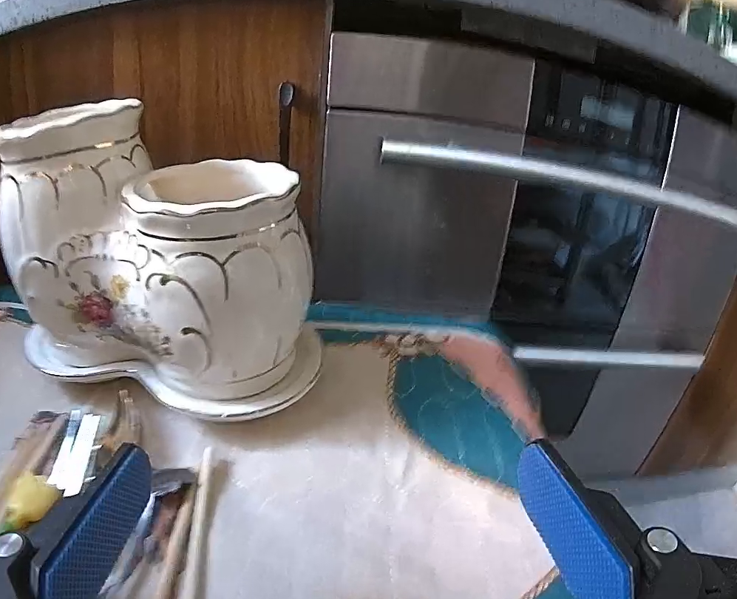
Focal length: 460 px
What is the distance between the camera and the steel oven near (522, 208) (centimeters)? approx. 46.6 centimeters
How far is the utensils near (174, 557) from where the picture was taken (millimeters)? approx. 149 millimeters
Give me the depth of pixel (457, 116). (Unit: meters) approx. 0.419 meters
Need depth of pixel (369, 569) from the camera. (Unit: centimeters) approx. 15.7 centimeters
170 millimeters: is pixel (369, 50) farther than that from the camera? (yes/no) yes
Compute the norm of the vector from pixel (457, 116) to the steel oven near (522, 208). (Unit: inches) approx. 4.8 inches
